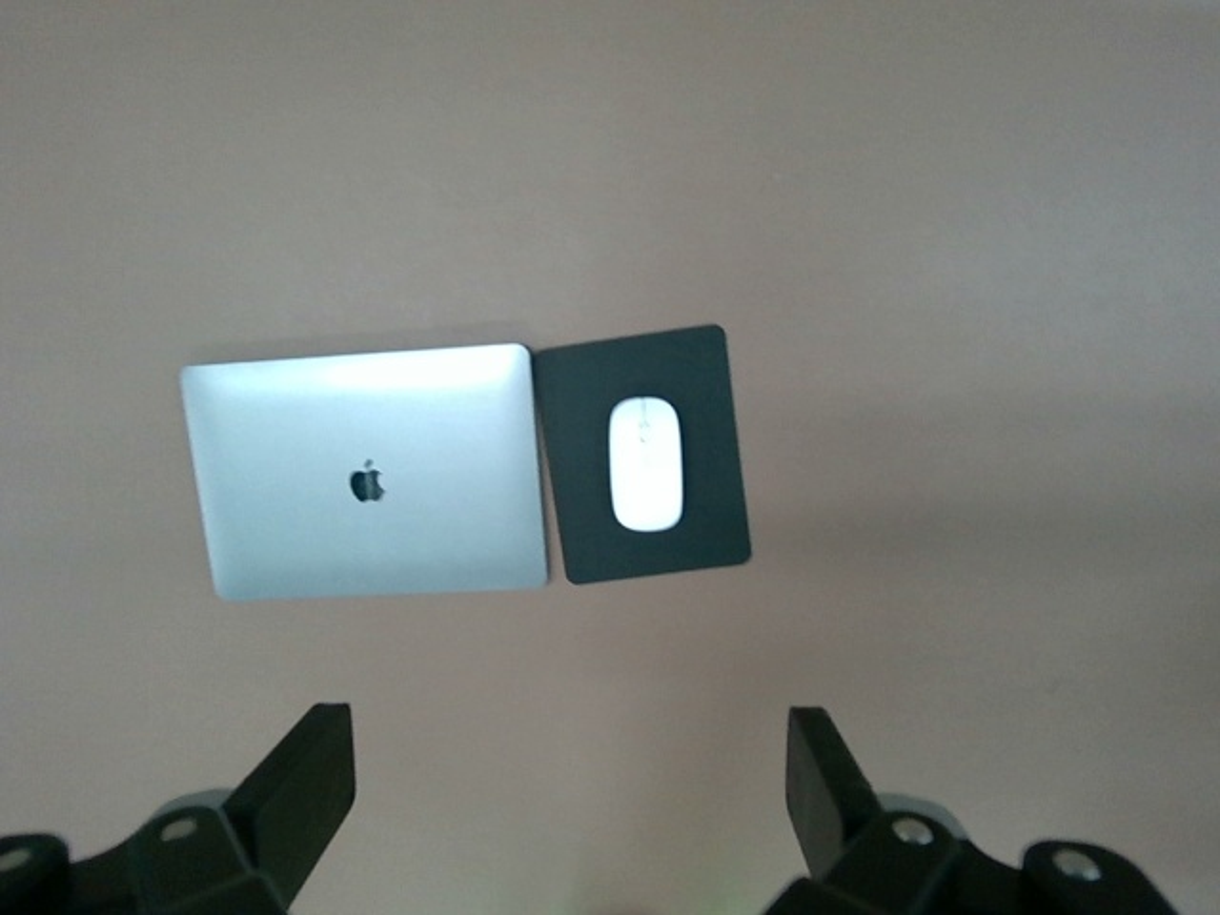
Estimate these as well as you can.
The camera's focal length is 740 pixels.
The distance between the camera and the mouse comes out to 62 centimeters.
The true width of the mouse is 6 centimeters.
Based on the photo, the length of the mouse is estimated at 11 centimeters.
